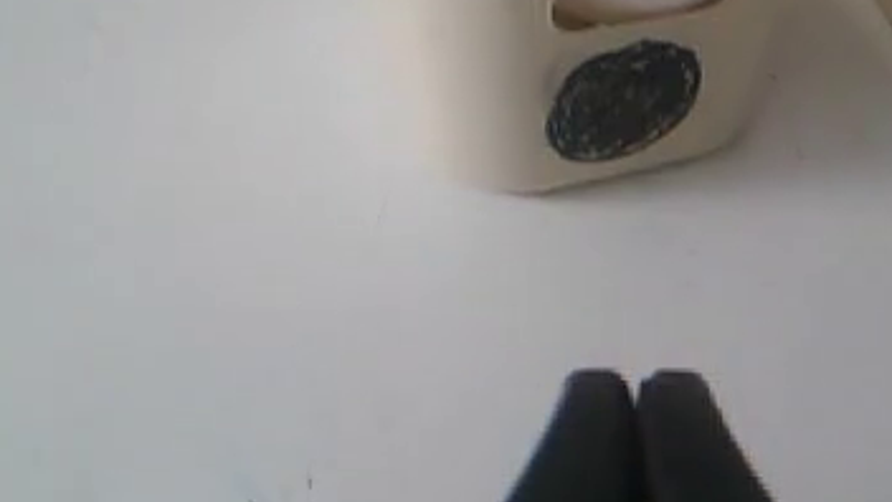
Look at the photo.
Verify: width of the black scribbled circle located at (629,95) > 3.4 centimetres?
1) No 2) Yes
2) Yes
I want to know how far the black scribbled circle located at (629,95) is from the camera.
1) 51.2 centimetres 2) 7.1 centimetres 3) 26.5 centimetres 4) 13.7 centimetres
1) 51.2 centimetres
